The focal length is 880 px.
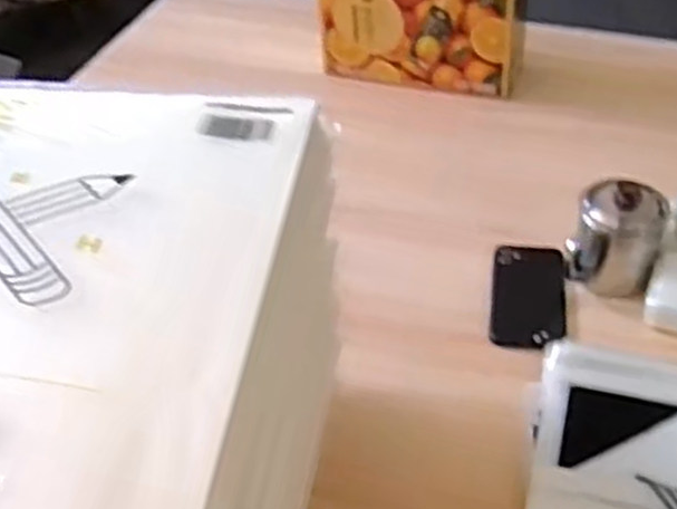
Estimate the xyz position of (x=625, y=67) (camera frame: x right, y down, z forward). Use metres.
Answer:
(0.408, -0.266, 1.237)

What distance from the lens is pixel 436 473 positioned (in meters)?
0.742

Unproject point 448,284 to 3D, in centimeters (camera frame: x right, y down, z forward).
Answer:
(11.8, 3.1, 92.8)

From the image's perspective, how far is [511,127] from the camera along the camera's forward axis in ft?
3.906

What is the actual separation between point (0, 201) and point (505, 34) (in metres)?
0.764

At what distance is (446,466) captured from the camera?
74.6 cm

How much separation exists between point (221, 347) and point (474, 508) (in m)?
0.371

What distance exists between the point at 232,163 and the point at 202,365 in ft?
0.507

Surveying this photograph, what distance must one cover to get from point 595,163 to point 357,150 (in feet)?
1.019

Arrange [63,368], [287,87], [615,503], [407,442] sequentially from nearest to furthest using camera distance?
[63,368] → [615,503] → [407,442] → [287,87]

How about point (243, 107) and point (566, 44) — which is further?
point (566, 44)

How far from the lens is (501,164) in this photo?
114.5 cm

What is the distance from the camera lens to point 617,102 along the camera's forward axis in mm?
1203

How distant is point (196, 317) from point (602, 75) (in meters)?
0.956

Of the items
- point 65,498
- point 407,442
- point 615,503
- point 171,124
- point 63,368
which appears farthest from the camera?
point 407,442

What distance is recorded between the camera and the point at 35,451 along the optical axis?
0.367 m

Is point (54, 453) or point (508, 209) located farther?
point (508, 209)

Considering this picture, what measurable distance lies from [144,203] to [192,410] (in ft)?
0.469

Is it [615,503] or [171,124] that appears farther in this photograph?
[615,503]

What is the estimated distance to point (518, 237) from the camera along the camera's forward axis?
1.028m

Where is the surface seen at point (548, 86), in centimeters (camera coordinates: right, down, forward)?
(29.5, -23.6, 123.0)

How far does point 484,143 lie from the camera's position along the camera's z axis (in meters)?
1.173

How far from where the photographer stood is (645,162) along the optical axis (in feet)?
3.678
